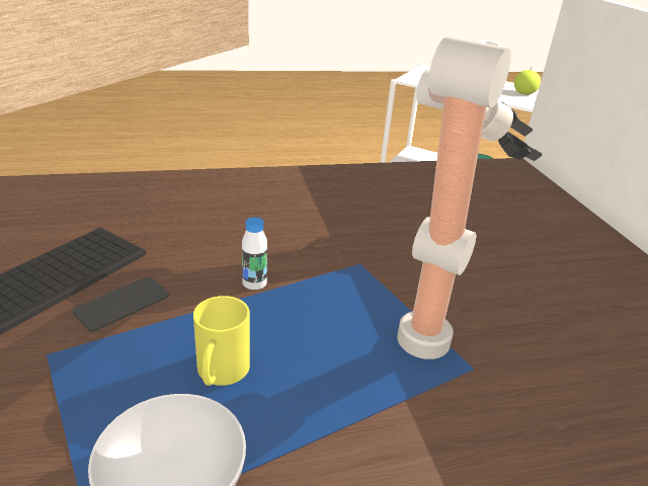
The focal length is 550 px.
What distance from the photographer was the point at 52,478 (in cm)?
64.3

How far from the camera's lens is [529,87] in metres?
1.64

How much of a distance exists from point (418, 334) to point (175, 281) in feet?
1.43

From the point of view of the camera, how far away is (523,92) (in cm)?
165.9

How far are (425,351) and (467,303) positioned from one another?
0.18m

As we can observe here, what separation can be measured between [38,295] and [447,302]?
25.67 inches

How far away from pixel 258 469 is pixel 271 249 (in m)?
0.49

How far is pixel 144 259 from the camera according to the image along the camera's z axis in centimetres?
102.8

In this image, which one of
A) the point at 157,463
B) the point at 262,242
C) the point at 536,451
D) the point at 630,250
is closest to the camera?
the point at 157,463

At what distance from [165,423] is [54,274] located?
404 millimetres

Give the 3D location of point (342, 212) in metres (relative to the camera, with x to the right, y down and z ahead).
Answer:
(0.042, -0.070, 1.237)

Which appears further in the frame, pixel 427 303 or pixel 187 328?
pixel 187 328

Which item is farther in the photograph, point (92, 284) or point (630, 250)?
point (630, 250)

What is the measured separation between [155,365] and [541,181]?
1.10 metres

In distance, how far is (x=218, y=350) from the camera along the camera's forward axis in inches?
29.22

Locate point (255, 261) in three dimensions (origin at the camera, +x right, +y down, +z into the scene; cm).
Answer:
(-11.7, 3.2, 94.2)

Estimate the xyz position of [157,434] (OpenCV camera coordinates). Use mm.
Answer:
(-207, 239, 684)

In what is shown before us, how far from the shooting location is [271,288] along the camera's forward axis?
3.219ft

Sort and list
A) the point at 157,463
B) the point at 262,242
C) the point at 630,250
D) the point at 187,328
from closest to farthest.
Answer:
the point at 157,463 < the point at 187,328 < the point at 262,242 < the point at 630,250

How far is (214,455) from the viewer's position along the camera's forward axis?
67.1cm

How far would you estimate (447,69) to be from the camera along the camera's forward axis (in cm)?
59.5

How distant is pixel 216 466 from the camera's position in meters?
0.66
